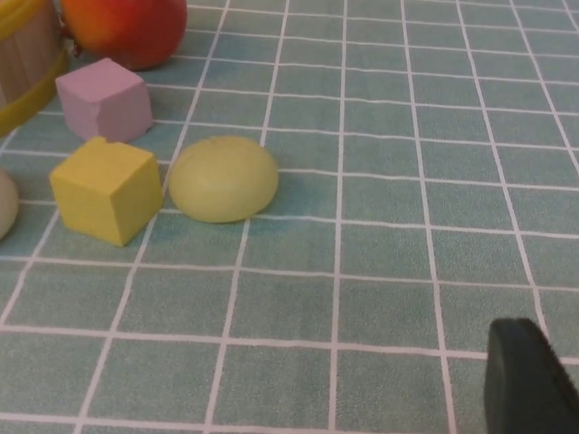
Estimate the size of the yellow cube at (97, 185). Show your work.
Real size ≈ 5.4 cm
Opposite edges: (53, 170), (159, 208)
Apparent size = √((159 - 53)² + (208 - 170)²) = 113 px
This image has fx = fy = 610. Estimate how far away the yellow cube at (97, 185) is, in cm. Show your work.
Distance from the camera = focal length · real size / apparent size = 610 · 5.4 / 113 = 29.2 cm
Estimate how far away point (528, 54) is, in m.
0.488
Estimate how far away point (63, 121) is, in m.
0.381
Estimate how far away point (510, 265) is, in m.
0.313
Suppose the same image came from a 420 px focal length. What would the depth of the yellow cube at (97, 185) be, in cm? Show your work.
Distance from the camera = focal length · real size / apparent size = 420 · 5.4 / 113 = 20.1 cm
